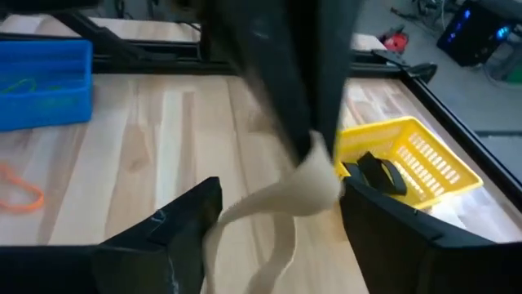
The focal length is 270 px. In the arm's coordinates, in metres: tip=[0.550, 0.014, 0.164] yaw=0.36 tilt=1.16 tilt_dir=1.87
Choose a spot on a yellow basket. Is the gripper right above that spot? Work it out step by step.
Yellow basket: at (400, 141)
Where the gripper would land: (285, 189)
Error right in the image ≈ 0.202 m
Error up in the image ≈ 0.198 m
Image right, in the arm's axes = (cos(yaw), sin(yaw)) = (cos(0.36), sin(0.36)) = (0.936, 0.352)
Image up, in the arm's axes = (-sin(yaw), cos(yaw)) = (-0.352, 0.936)
Move = error right · image right + error up · image up = 0.202 · (0.936, 0.352) + 0.198 · (-0.352, 0.936) = (0.119, 0.256) m
Target = tip + move = (0.550, 0.014) + (0.119, 0.256) = (0.669, 0.270) m
Distance to move = √(0.119² + 0.256²) = 0.282 m
Lined up (within 0.02 m)? 0.282 ≥ 0.02, so no
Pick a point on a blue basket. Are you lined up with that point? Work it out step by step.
Blue basket: at (46, 82)
Where the gripper would land: (285, 189)
Error right in the image ≈ -0.295 m
Error up in the image ≈ 0.258 m
Image right, in the arm's axes = (cos(yaw), sin(yaw)) = (cos(0.36), sin(0.36)) = (0.936, 0.352)
Image up, in the arm's axes = (-sin(yaw), cos(yaw)) = (-0.352, 0.936)
Move = error right · image right + error up · image up = -0.295 · (0.936, 0.352) + 0.258 · (-0.352, 0.936) = (-0.367, 0.138) m
Target = tip + move = (0.550, 0.014) + (-0.367, 0.138) = (0.183, 0.152) m
Distance to move = √((-0.367)² + 0.138²) = 0.392 m
Lined up (within 0.02 m)? 0.392 ≥ 0.02, so no
